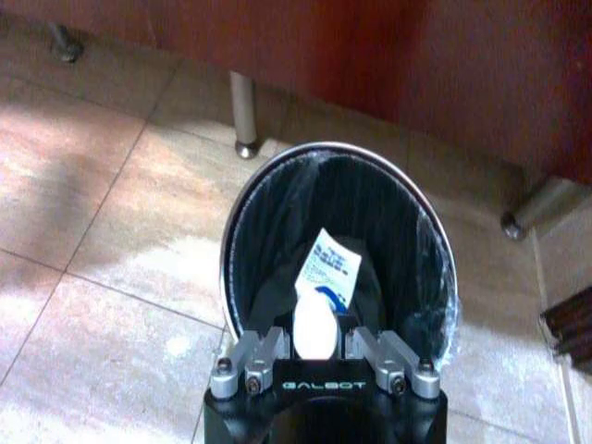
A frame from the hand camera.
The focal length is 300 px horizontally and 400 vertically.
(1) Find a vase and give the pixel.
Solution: I can't spot any vase.
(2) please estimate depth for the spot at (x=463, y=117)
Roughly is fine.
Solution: 18 inches
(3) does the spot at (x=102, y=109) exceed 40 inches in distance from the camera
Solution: Nope
